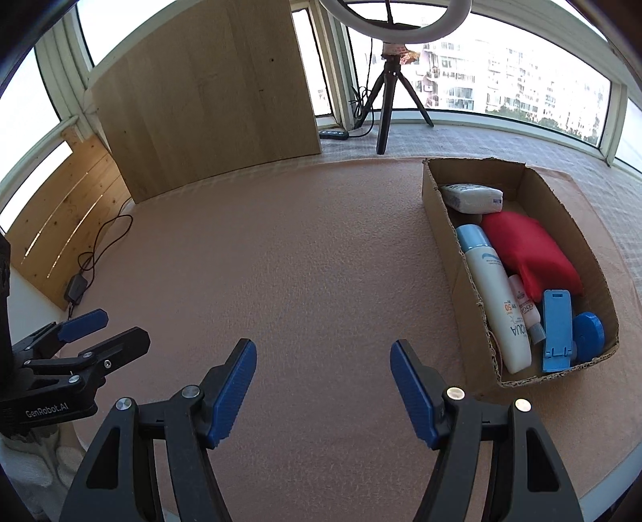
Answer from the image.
Does pixel (205, 162) appear deeper in the image than pixel (203, 231)? Return a boolean. true
Does pixel (328, 237) appear deeper in the image than pixel (309, 102)? Return a boolean. false
Does pixel (240, 224) appear deeper in the image than pixel (165, 372)? Return a boolean. true
What is the true 3D distance from pixel (205, 162) to pixel (309, 102)? Measure in cm. Roughly is fine. Spell it out. twenty-five centimetres
